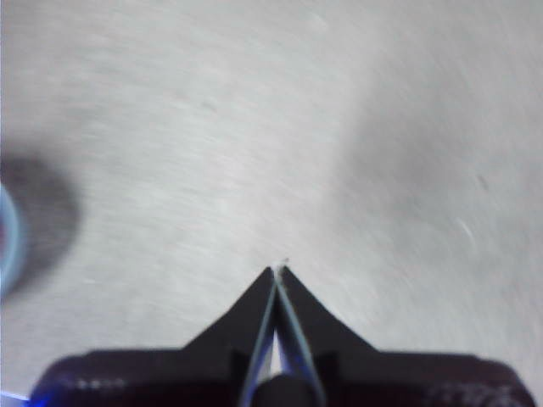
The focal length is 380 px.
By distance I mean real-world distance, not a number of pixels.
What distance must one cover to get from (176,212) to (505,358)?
0.288 meters

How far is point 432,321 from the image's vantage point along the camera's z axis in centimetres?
30.8

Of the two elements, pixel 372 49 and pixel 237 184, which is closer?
pixel 237 184

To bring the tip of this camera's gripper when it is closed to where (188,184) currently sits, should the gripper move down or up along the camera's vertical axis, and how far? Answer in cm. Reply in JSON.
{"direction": "up", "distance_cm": 4.1}

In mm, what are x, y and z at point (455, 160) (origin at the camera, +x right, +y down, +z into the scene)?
(154, -36, 334)

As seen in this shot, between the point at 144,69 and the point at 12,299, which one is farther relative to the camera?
the point at 144,69

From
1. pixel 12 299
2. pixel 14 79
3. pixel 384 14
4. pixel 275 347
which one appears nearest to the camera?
pixel 275 347

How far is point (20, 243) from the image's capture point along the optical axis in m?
0.266

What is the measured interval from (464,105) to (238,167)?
20.9 centimetres

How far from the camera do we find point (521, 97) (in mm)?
349

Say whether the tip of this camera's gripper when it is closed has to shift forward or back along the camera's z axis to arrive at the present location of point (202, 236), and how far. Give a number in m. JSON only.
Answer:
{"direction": "forward", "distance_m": 0.174}

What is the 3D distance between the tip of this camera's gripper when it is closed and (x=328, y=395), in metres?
0.071

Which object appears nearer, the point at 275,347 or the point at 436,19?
the point at 275,347

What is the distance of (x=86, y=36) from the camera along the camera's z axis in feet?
1.082

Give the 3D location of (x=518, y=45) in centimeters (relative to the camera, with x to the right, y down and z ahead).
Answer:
(22.6, -14.8, 35.9)

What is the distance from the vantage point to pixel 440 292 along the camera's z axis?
31.3cm

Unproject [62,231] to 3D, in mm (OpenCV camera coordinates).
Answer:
(-169, 23, 301)

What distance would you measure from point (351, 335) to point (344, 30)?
0.326 metres

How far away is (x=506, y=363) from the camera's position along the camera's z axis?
1.002ft

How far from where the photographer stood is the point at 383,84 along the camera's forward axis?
0.342 meters

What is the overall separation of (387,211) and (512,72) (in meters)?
0.181

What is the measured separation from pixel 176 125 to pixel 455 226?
0.820ft

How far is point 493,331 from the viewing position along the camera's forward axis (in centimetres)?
31.0

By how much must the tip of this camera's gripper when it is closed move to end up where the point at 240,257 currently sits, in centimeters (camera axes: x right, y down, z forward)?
(-3.0, 1.8, 17.3)

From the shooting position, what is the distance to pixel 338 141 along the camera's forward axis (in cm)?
33.0

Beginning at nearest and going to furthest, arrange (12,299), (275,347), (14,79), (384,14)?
(275,347) → (12,299) → (14,79) → (384,14)

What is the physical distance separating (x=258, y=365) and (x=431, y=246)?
10.56 inches
